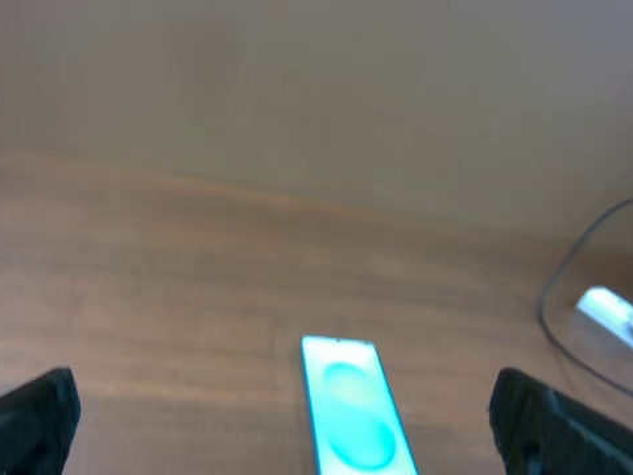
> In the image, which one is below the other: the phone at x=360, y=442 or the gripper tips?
In the image, the phone at x=360, y=442 is below the gripper tips.
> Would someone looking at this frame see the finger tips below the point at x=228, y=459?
No.
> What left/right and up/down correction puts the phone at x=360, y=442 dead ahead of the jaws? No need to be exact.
Slide 2 inches right and 7 inches down.
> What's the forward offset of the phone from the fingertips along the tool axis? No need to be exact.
5 inches in the pointing direction.
